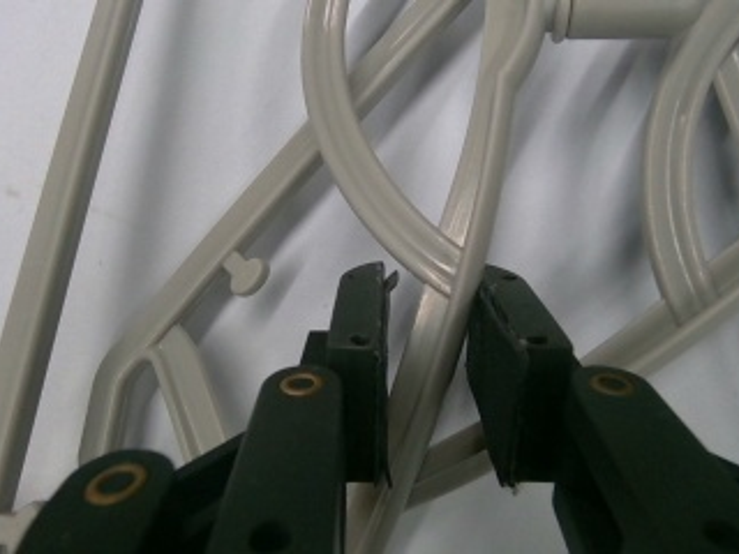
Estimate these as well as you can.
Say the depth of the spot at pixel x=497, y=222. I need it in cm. 12 cm.
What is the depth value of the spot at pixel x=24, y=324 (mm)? 105 mm.
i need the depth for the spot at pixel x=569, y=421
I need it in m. 0.06 m.
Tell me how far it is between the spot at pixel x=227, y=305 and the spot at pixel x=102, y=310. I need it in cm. 4 cm.
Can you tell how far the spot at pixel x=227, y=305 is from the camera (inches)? 5 in.
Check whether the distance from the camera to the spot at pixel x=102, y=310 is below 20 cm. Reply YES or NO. YES.
